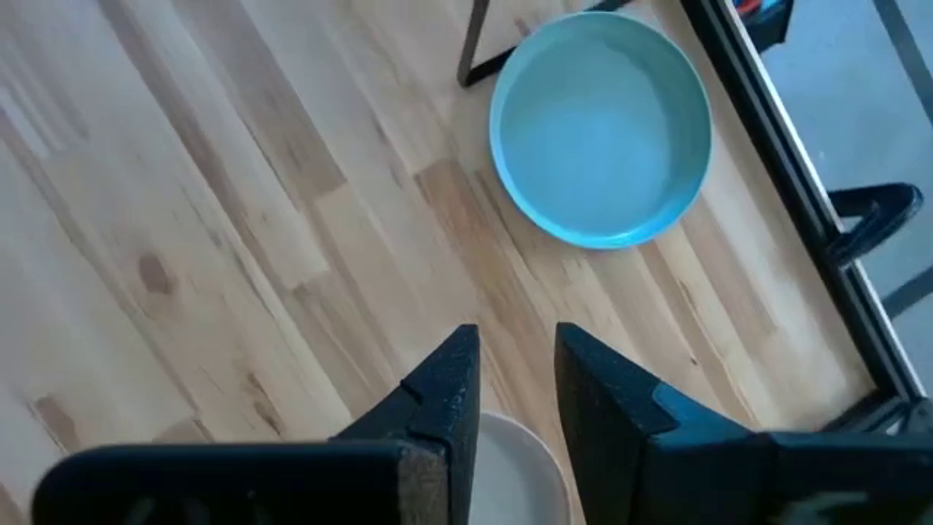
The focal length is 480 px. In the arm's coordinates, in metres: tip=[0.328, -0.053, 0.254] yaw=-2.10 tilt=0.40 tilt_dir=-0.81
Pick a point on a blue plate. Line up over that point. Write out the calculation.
Blue plate: at (601, 123)
Where the gripper would land: (449, 295)
Error right in the image ≈ 0.125 m
Error up in the image ≈ 0.141 m
Image right, in the arm's axes = (cos(yaw), sin(yaw)) = (cos(-2.10), sin(-2.10)) = (-0.505, -0.863)
Image up, in the arm's axes = (-sin(yaw), cos(yaw)) = (0.863, -0.505)
Move = error right * image right + error up * image up = 0.125 * (-0.505, -0.863) + 0.141 * (0.863, -0.505) = (0.059, -0.179) m
Goal = tip + move = (0.328, -0.053) + (0.059, -0.179) = (0.387, -0.232) m
Length of the move = sqrt(0.059^2 + (-0.179)^2) = 0.188 m
Lined up before moving (within 0.02 m)? 0.188 >= 0.02, so no
